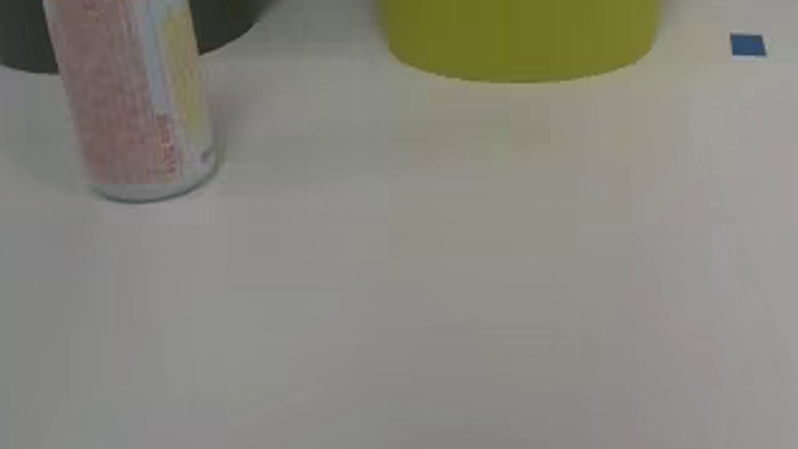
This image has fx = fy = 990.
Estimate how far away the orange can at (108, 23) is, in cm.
36.3
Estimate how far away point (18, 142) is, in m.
0.466
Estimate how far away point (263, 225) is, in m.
0.392
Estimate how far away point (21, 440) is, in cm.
28.4
